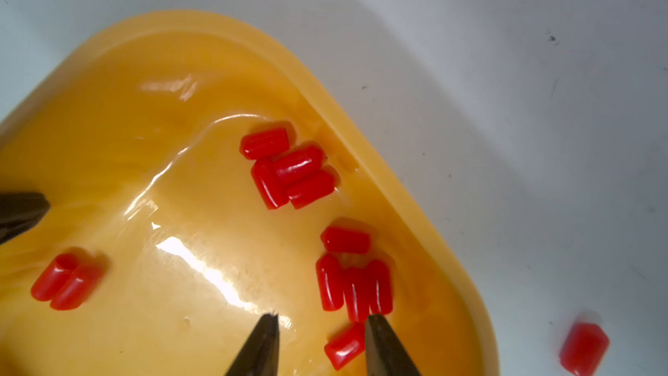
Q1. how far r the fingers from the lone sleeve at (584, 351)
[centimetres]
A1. 13.8 cm

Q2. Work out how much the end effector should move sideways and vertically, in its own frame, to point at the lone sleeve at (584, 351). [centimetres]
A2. right 13.0 cm, down 4.2 cm

